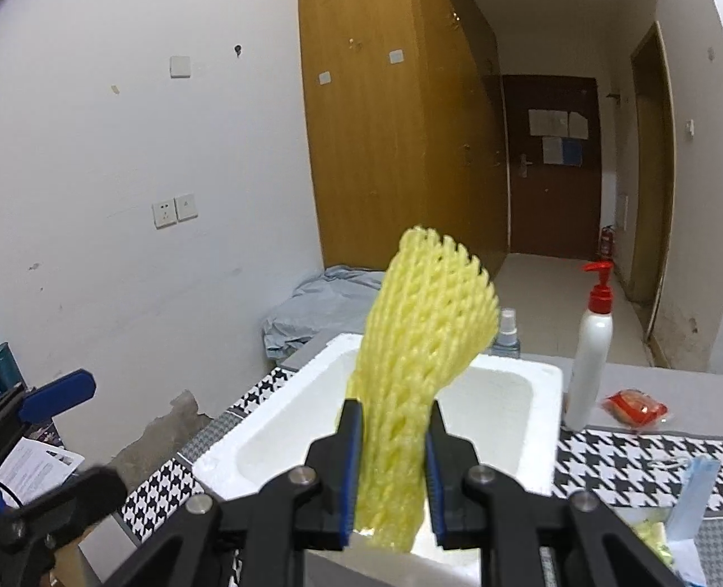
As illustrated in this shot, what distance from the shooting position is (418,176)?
1.34 metres

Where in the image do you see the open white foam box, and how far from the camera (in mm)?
(548,387), 185 mm

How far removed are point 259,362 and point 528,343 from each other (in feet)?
4.95

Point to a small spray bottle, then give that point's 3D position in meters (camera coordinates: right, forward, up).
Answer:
[506,335], at (0.167, 0.369, -0.047)

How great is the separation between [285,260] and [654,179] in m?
2.58

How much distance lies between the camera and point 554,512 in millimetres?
58

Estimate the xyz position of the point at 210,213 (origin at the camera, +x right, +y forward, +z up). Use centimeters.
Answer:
(-54.7, 113.6, 29.4)

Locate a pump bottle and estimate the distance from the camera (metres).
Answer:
(592, 355), 0.290 metres

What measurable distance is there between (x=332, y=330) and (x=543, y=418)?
0.53 m

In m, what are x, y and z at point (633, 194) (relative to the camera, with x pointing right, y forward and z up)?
(2.176, 2.064, 0.871)

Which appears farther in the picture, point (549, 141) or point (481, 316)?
point (549, 141)

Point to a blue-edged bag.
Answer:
(686, 517)

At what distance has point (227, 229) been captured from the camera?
1.21 metres

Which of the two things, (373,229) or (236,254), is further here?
(373,229)

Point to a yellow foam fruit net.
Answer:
(424, 367)

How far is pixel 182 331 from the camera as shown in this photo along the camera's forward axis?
1.08m

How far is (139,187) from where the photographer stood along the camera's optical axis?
34.58 inches

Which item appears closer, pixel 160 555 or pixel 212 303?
pixel 160 555

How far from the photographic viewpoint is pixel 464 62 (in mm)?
1729

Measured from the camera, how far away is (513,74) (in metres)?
2.87

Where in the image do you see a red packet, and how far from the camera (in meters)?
(636, 408), 0.301 meters

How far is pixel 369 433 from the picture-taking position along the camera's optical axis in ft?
0.33

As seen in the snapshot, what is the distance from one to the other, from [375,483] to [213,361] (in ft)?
4.12
